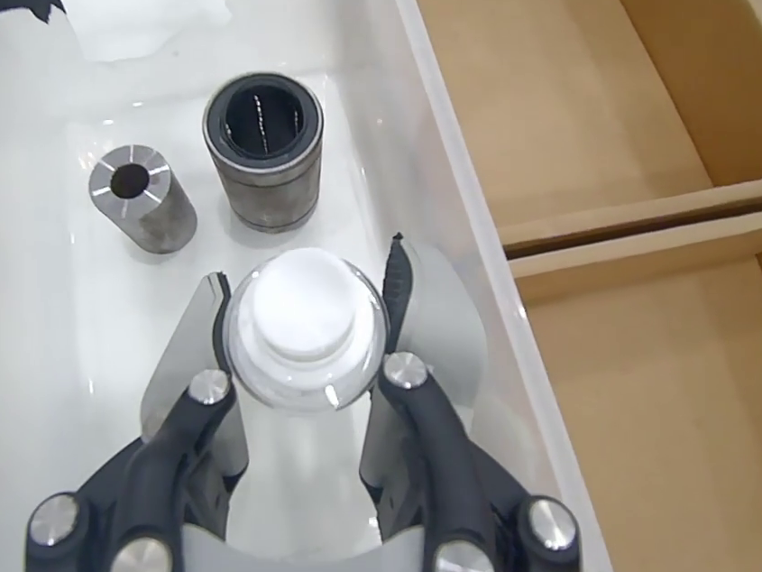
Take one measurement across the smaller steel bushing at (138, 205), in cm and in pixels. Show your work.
Real span ≈ 3.4 cm
Opposite edges: (118, 226), (171, 173)
Apparent span = √((171 − 118)² + (226 − 173)²) = 75 px
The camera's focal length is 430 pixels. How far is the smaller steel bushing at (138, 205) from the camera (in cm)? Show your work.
Distance from the camera = focal length × real span / apparent span = 430 × 3.4 / 75 = 19.5 cm
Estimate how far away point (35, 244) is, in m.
0.24
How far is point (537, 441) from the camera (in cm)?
12.7
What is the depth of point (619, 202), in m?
0.25
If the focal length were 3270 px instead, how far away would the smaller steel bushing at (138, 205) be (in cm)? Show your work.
Distance from the camera = focal length × real span / apparent span = 3270 × 3.4 / 75 = 148.2 cm
